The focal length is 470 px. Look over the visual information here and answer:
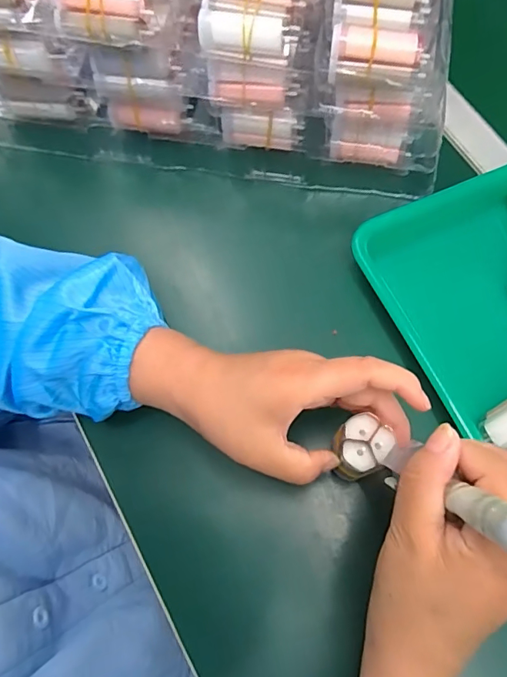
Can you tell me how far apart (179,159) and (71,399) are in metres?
0.238

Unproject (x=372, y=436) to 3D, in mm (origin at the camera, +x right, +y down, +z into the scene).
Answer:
(75, 61, 281)

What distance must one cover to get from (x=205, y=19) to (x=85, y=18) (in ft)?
0.298

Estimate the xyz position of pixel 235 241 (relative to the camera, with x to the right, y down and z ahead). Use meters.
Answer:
(-0.013, -0.086, 0.445)

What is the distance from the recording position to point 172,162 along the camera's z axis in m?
0.450

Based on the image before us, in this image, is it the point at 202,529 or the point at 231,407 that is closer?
the point at 231,407

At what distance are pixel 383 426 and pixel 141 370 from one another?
154 mm

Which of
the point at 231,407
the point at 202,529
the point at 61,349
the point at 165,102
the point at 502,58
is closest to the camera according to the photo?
the point at 231,407

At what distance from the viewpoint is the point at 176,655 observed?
0.346 metres

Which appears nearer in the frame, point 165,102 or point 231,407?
point 231,407

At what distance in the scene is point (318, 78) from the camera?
370mm

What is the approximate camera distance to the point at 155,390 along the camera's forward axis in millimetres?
299

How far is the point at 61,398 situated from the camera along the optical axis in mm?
330

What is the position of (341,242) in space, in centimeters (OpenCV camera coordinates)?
(8.0, -8.2, 41.7)

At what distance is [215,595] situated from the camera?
32.0cm

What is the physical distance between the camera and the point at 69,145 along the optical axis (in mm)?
461

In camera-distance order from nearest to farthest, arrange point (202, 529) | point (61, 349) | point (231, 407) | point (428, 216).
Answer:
1. point (231, 407)
2. point (61, 349)
3. point (202, 529)
4. point (428, 216)

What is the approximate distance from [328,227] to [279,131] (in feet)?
0.301

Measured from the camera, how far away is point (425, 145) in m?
0.390

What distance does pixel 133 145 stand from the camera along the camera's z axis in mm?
453

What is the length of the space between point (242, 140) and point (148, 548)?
0.343 m

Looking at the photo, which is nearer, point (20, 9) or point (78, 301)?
point (78, 301)

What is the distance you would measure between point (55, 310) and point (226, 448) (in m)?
0.131
